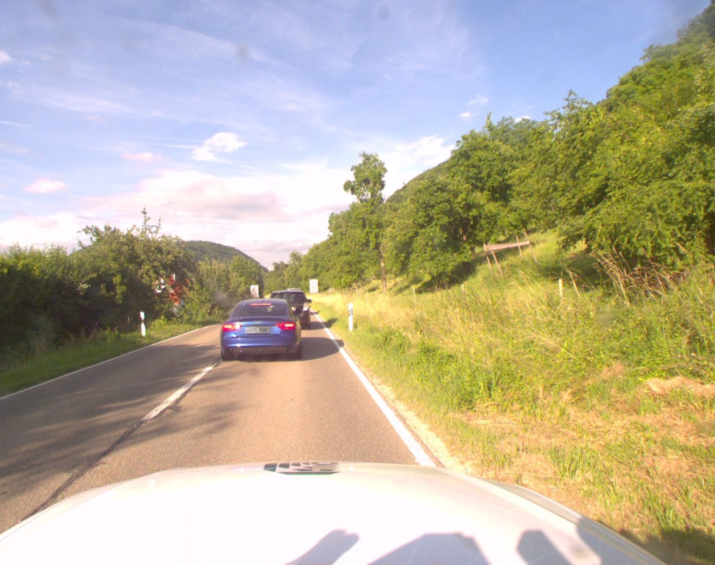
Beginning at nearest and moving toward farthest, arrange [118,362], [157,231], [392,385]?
[392,385], [118,362], [157,231]

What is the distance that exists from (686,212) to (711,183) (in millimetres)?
665

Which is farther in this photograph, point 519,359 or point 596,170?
point 596,170

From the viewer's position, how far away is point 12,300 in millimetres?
13526

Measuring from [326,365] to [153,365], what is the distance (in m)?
3.86

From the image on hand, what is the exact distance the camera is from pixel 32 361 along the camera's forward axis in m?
10.8

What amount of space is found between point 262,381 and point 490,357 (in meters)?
3.74

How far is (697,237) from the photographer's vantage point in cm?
1073

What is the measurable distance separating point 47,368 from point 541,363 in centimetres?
932

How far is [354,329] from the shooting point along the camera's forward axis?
16.1 metres

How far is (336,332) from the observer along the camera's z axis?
54.9 feet

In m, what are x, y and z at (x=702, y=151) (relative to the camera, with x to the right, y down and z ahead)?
(6.81, -2.60, 10.34)

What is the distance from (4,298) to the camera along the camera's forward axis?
43.5 feet

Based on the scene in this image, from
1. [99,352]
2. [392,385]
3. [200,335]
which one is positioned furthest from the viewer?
[200,335]

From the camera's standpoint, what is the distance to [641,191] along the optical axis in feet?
34.4

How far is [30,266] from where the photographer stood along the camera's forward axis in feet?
49.3

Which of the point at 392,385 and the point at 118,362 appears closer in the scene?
the point at 392,385

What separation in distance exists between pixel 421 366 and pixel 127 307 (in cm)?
1593

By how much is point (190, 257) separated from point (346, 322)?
14.9 metres

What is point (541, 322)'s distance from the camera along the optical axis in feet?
28.8

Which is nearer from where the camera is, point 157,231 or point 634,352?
point 634,352

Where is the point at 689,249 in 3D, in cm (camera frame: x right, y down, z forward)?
(797, -79, 1250)

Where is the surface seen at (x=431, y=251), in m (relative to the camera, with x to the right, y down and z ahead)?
(3.85, -1.72, 26.28)
